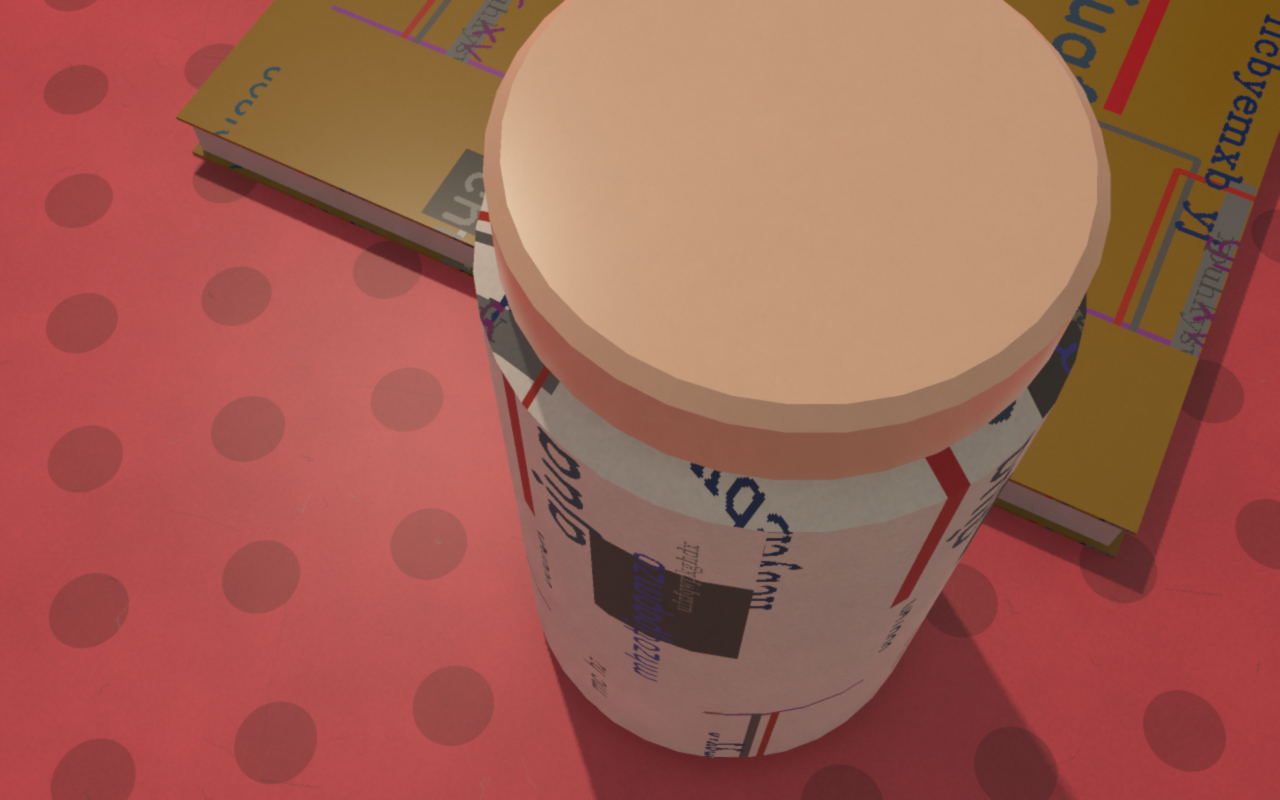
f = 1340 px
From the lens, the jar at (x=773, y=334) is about 5.1 inches away.
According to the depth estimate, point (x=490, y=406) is 10.8 inches from the camera.
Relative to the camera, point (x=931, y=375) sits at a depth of 5.0 inches.
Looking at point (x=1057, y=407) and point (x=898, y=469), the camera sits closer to point (x=898, y=469).
